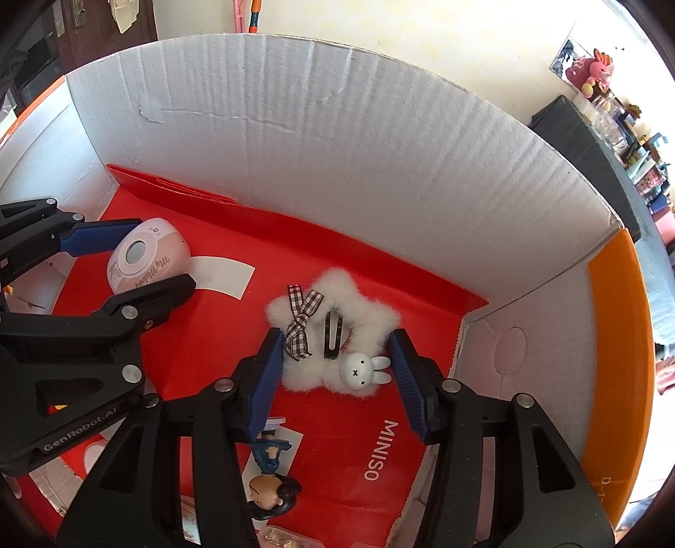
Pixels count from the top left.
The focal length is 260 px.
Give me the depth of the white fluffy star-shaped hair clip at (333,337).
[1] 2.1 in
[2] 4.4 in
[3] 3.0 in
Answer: [2] 4.4 in
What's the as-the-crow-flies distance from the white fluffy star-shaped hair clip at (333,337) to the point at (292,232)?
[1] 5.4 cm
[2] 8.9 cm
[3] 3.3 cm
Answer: [1] 5.4 cm
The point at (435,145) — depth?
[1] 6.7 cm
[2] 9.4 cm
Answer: [1] 6.7 cm
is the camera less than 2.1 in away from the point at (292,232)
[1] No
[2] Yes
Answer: [1] No
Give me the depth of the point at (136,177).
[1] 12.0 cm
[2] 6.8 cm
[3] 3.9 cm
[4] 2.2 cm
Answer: [1] 12.0 cm
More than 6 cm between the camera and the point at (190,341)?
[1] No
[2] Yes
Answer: [2] Yes
